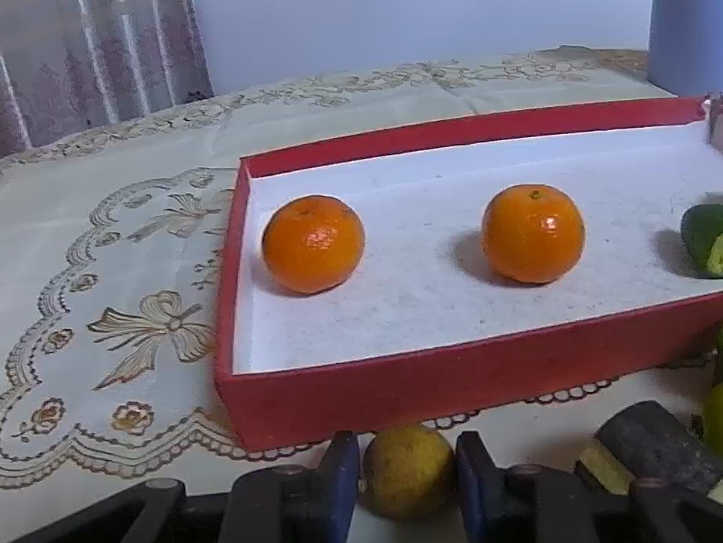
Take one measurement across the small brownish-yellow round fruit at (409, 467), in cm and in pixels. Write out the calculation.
True size ≈ 2.5 cm
Edges: (409, 425), (409, 518)
Size in the image = 518 − 425 = 93 px
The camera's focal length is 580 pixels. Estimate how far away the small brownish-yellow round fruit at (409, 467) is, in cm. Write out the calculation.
Distance from the camera = focal length × true size / size in the image = 580 × 2.5 / 93 = 15.6 cm
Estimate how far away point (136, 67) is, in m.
1.05
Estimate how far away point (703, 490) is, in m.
0.12
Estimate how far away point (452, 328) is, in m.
0.22
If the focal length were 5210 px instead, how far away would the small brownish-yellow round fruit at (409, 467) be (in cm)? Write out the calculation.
Distance from the camera = focal length × true size / size in the image = 5210 × 2.5 / 93 = 140.1 cm
